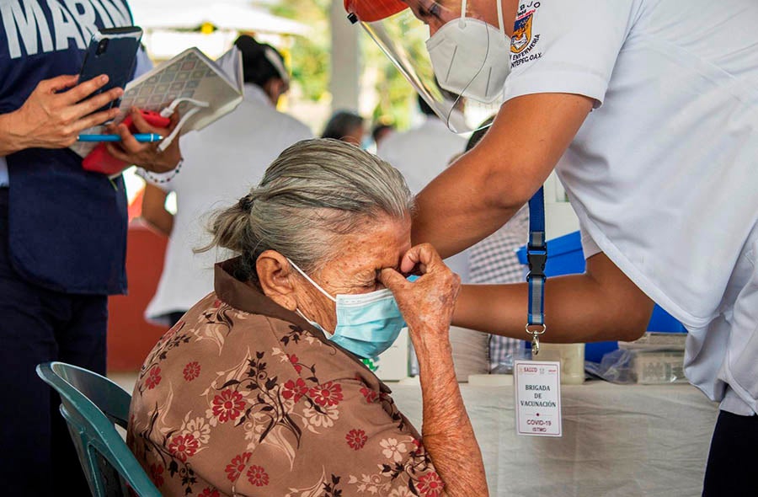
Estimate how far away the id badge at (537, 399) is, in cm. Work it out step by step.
Endpoints: (536, 360), (538, 436)
True span ≈ 15.7 cm
Span in the image = √((538 - 536)² + (436 - 360)²) = 76 px
Focal length ≈ 900 px
Distance = focal length · true span / span in the image = 900 · 15.7 / 76 = 185.9 cm
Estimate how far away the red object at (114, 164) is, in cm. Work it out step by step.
Endpoints: (82, 161), (170, 125)
True span ≈ 23.0 cm
Span in the image = √((170 - 82)² + (161 - 125)²) = 95 px
Distance = focal length · true span / span in the image = 900 · 23.0 / 95 = 217.9 cm
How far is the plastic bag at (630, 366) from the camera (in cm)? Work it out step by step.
Endpoints: (586, 365), (683, 368)
True span ≈ 25.1 cm
Span in the image = √((683 - 586)² + (368 - 365)²) = 97 px
Distance = focal length · true span / span in the image = 900 · 25.1 / 97 = 232.9 cm
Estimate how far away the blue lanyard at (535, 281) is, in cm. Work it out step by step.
Endpoints: (537, 191), (535, 354)
True span ≈ 33.0 cm
Span in the image = √((537 - 535)² + (354 - 191)²) = 163 px
Distance = focal length · true span / span in the image = 900 · 33.0 / 163 = 182.2 cm
